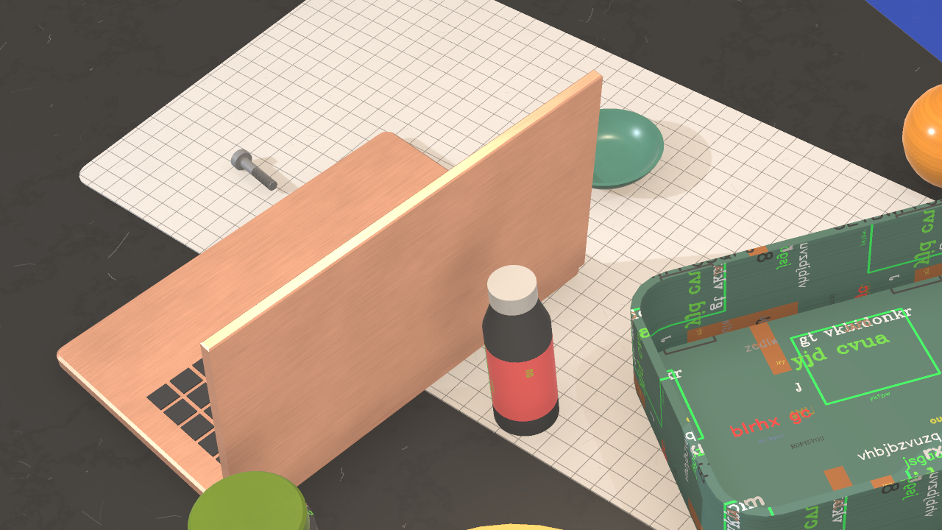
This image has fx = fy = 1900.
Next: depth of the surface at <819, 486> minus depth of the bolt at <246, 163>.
My estimate is -24.5 cm.

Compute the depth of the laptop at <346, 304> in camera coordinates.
About 110.9 cm.

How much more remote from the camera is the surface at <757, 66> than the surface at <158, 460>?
Just about 21.7 cm.

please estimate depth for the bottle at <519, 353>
Its depth is about 116.4 cm.

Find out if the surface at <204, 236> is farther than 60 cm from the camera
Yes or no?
yes

